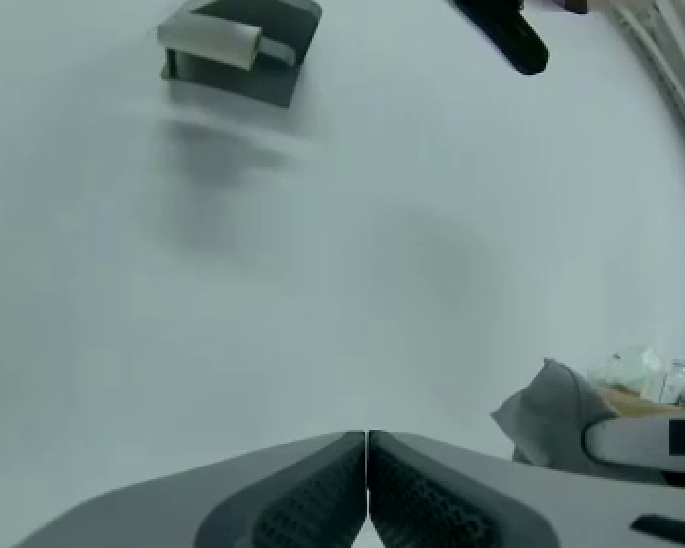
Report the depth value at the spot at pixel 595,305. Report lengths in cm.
That's 57.0 cm.

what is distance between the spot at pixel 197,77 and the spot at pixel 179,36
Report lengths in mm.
Close to 91 mm.

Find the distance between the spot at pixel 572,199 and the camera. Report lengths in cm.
About 55.1 cm from the camera.

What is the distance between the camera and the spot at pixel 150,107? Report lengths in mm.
324 mm, roughly.

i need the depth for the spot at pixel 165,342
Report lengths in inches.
Somewhere near 12.7 in.

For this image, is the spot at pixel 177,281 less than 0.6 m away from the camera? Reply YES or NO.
YES

